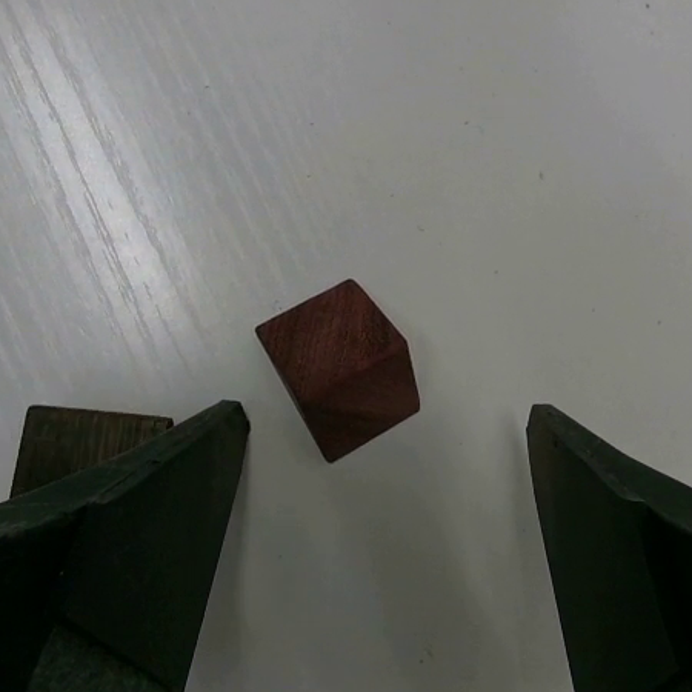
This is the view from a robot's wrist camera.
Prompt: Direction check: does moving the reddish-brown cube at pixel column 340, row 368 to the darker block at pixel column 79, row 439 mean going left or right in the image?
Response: left

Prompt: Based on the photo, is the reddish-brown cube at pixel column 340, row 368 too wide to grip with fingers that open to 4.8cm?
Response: no

